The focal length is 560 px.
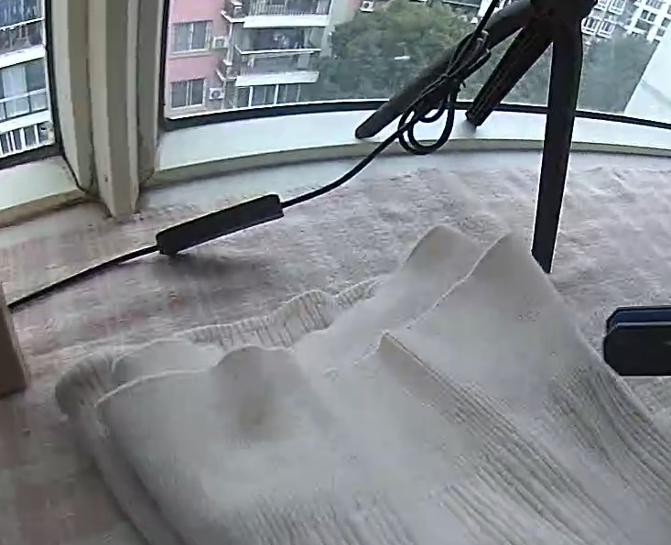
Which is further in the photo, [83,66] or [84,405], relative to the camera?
[83,66]

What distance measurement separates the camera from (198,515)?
0.155m

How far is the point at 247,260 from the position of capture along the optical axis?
303 millimetres

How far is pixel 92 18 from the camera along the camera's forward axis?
24.7 cm

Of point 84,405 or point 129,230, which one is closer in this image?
point 84,405

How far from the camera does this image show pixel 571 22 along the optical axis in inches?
10.65

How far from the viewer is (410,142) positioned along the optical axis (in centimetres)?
40.6

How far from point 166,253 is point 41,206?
9.4 cm

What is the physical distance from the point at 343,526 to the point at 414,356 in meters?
0.083

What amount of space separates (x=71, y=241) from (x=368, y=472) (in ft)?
0.719

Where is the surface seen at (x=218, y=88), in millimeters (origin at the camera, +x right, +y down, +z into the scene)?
(-82, -131, 377)

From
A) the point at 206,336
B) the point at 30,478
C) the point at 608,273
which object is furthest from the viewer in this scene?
the point at 608,273

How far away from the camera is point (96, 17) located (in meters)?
0.245

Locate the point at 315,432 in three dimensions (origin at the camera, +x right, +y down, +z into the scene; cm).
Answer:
(-0.7, 5.3, 18.5)

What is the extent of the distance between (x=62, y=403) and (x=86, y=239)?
0.125 metres

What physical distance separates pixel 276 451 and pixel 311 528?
0.102 feet

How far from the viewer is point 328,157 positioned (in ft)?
1.270

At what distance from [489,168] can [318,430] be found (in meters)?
0.302

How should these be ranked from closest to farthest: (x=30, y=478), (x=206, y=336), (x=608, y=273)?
(x=30, y=478), (x=206, y=336), (x=608, y=273)

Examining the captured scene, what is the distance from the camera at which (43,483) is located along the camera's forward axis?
0.633ft

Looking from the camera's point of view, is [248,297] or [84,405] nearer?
[84,405]

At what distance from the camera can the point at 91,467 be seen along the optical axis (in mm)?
202

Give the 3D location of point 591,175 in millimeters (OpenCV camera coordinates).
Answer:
(225, -98, 472)
